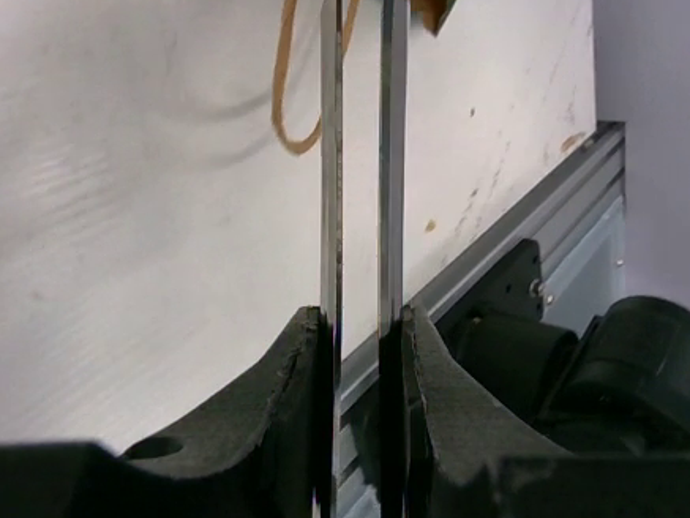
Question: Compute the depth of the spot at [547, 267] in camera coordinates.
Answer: 46.5 centimeters.

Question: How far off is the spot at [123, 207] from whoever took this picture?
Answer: 21.1 centimeters.

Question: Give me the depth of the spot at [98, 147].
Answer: 20.0 centimeters.

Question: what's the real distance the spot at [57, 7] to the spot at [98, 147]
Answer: 4.2 centimeters.

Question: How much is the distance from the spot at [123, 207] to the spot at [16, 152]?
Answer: 3.7 centimeters.

